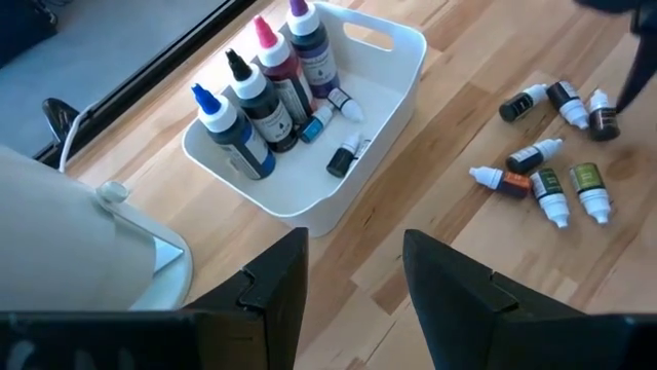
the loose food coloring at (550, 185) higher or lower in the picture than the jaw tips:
higher
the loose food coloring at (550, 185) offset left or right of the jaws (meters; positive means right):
0.170
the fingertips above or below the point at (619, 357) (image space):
above
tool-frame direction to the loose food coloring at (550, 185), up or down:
down
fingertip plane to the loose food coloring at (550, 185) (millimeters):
160
